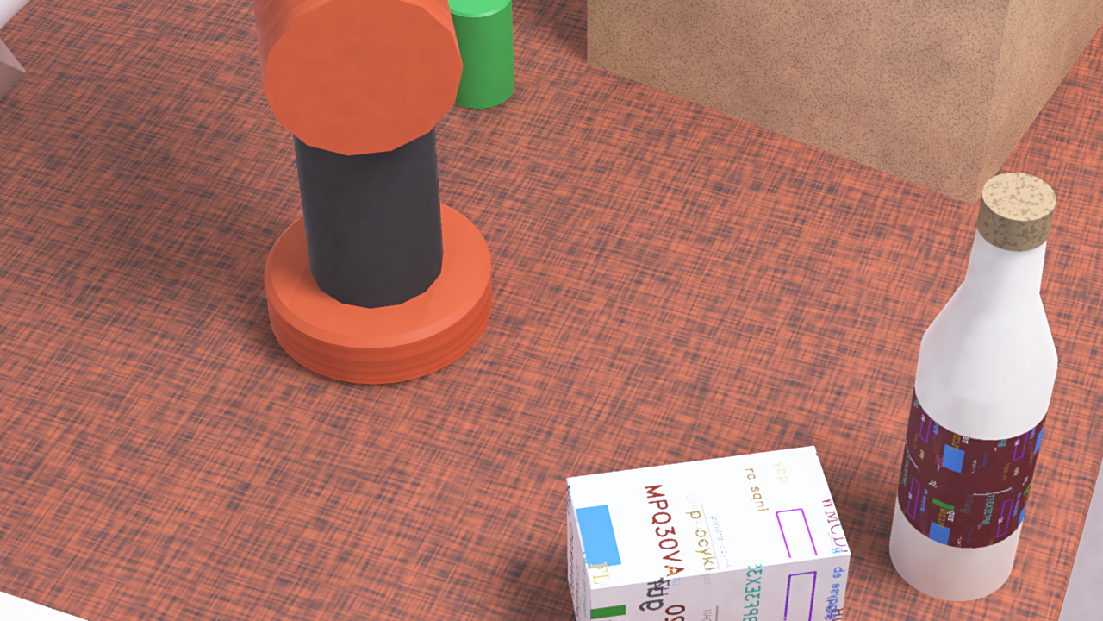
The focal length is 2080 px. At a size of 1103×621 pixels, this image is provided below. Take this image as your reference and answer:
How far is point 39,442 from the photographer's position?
1.076m

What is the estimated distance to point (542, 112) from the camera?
4.146ft

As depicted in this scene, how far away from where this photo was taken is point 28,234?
1.191m

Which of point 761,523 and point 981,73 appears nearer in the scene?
point 761,523

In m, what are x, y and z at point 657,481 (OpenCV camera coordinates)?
(0.049, 0.078, 0.952)

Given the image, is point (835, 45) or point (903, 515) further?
point (835, 45)

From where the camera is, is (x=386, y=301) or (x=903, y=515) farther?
(x=386, y=301)

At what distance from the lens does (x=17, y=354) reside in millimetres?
1122

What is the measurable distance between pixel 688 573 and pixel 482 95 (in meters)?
0.435

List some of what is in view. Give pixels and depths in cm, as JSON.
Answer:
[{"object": "cylinder", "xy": [484, 51], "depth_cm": 123.5}, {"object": "box", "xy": [707, 542], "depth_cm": 92.6}]

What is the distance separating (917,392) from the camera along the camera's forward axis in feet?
3.059

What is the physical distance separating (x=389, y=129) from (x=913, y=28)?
0.322 meters

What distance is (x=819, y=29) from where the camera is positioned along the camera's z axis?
1180 millimetres

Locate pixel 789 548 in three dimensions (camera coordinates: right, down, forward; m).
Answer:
(0.106, 0.105, 0.923)

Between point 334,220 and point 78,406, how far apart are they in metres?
0.173

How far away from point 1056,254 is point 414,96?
0.401 meters

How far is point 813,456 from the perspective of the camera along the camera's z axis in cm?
96.1

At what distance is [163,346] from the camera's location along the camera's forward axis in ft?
3.691
